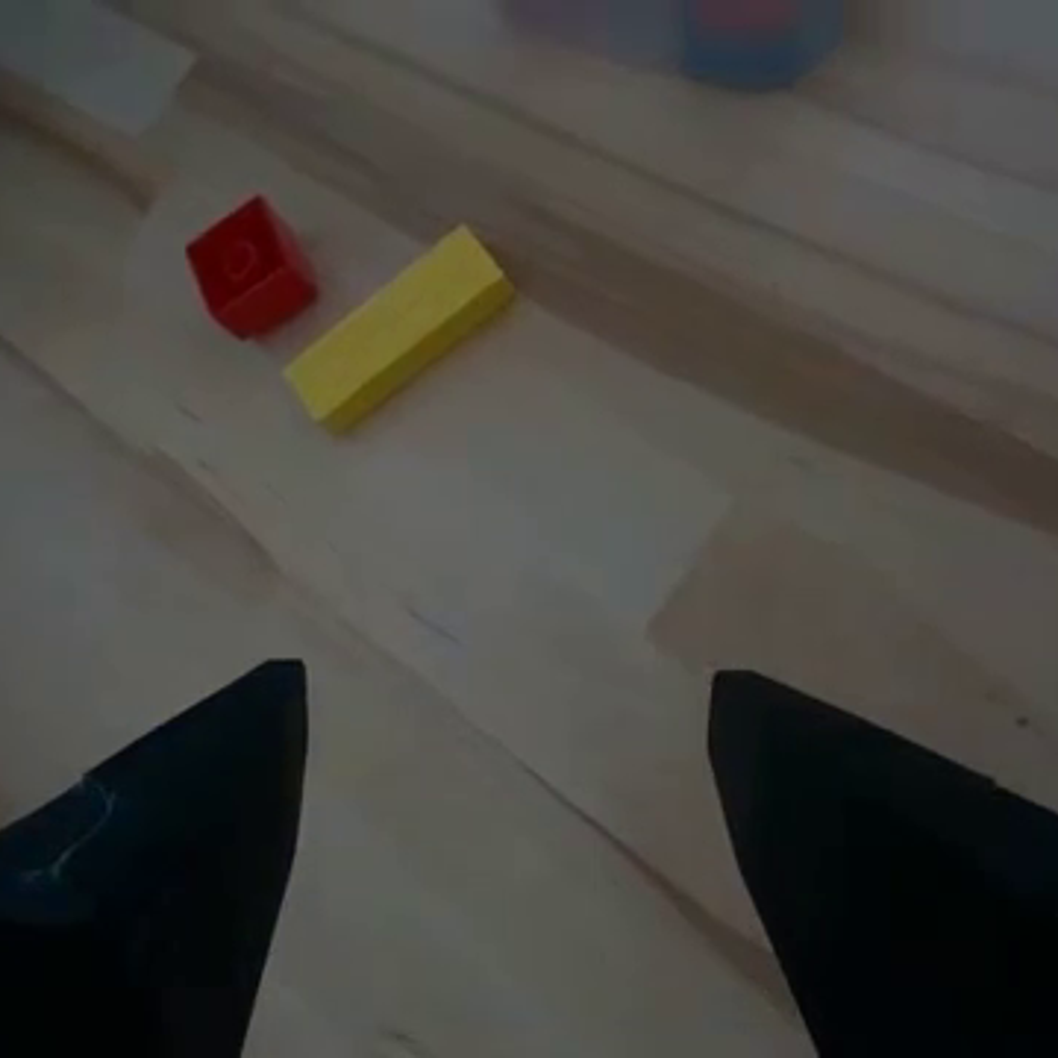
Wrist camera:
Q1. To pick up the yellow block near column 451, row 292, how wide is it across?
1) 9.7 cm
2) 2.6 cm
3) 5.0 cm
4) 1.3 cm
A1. 2)

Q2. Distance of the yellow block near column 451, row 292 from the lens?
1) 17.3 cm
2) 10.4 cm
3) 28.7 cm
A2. 3)

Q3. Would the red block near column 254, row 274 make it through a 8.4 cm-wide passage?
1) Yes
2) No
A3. 1)

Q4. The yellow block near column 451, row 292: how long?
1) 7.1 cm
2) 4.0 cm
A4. 1)

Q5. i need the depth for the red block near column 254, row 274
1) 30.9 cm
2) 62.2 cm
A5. 1)

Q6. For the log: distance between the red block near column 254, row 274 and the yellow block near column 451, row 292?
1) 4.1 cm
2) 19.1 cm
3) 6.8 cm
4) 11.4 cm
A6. 3)

